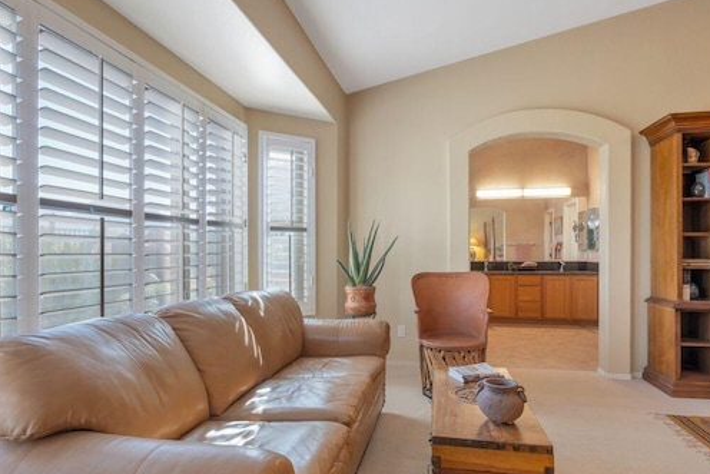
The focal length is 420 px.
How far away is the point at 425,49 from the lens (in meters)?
3.91

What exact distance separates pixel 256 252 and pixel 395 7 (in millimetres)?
2242

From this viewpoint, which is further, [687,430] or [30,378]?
[687,430]

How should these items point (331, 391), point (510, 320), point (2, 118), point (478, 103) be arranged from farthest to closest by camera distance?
point (510, 320)
point (478, 103)
point (331, 391)
point (2, 118)

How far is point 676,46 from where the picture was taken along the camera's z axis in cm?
387

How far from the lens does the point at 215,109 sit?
3.26 m

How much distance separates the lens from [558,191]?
7295 mm

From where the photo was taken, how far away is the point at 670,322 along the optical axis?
3.43 meters

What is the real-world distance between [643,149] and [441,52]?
209 cm

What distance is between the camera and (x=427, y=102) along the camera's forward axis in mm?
4404

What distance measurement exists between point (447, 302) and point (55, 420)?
307 centimetres

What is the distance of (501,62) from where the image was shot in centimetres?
425

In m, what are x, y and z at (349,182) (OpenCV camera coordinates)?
(-0.05, -0.57, 4.56)

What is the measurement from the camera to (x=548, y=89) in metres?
4.15

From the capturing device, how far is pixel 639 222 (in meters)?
3.91

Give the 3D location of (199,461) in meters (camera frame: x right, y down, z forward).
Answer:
(-0.36, 0.53, 0.98)

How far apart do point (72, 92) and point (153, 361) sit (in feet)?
4.23

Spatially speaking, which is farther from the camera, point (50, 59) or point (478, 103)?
point (478, 103)

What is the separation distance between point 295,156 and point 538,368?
3.19m

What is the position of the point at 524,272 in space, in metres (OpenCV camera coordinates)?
(2.78, 0.59, 6.88)

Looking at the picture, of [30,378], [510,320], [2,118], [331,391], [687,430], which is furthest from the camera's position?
[510,320]

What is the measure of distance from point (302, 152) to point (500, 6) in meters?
2.06

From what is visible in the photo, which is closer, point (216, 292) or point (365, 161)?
point (216, 292)
